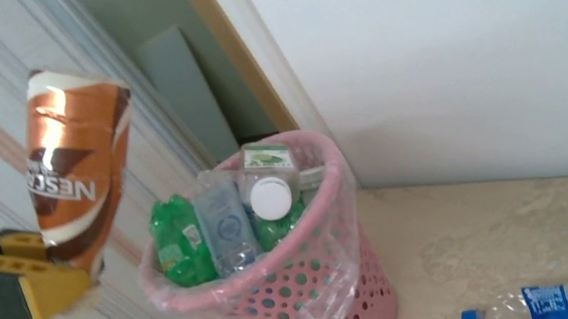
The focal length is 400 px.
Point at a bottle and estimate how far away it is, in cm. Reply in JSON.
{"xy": [232, 244], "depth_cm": 41.6}
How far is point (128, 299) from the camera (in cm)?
78.8
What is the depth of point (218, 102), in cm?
318.2
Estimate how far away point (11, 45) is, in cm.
63.6
